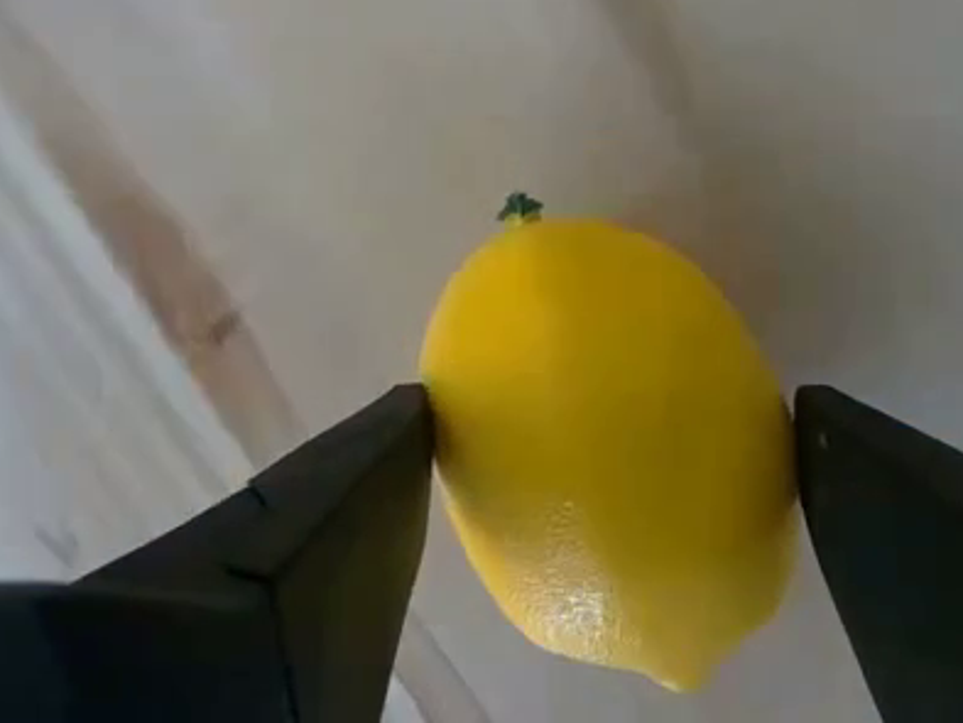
### How much must you move, and which ways, to put your fingers on the lemon? Roughly is fine.
0 centimetres to the left, 1 centimetre up, 1 centimetre back

